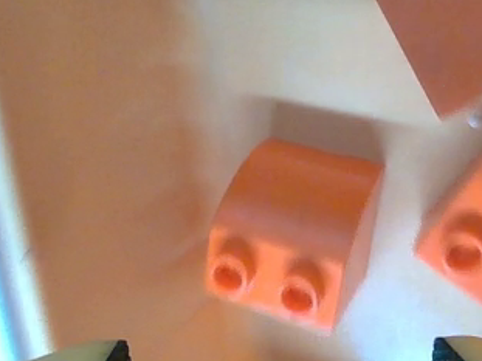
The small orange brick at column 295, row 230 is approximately 31 mm in width.
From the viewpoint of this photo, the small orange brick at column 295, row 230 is 131 mm away.
